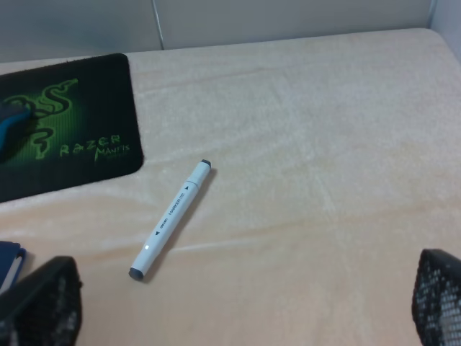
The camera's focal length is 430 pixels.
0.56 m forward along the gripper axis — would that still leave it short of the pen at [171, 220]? No.
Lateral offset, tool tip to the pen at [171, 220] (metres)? Best guess: 0.059 m to the left.
